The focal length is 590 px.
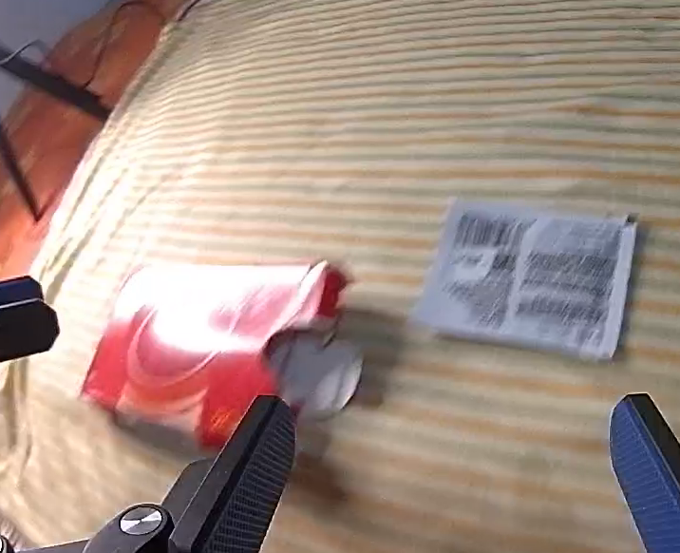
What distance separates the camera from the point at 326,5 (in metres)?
0.389

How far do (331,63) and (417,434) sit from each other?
0.783 ft

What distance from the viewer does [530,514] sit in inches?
6.79

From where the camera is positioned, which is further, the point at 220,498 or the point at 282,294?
the point at 282,294

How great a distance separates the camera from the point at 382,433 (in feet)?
0.702

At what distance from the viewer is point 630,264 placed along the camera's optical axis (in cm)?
19.3

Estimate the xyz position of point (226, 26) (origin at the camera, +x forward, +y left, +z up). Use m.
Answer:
(0.457, 0.103, 0.207)

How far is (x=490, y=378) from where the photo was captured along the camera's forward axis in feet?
0.663

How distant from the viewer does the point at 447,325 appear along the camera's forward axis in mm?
220

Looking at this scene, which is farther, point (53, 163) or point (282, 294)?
point (53, 163)

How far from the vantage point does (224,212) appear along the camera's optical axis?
0.326 meters

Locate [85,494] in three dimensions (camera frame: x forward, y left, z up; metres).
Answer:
(0.286, 0.144, -0.118)

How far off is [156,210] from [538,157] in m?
0.243

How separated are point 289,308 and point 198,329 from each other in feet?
0.172

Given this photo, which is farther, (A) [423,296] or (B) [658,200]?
(A) [423,296]

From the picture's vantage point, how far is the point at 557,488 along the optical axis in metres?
0.172

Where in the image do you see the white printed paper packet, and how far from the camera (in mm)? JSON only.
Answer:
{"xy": [530, 288], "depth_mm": 209}

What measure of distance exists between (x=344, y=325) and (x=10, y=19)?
3.125ft
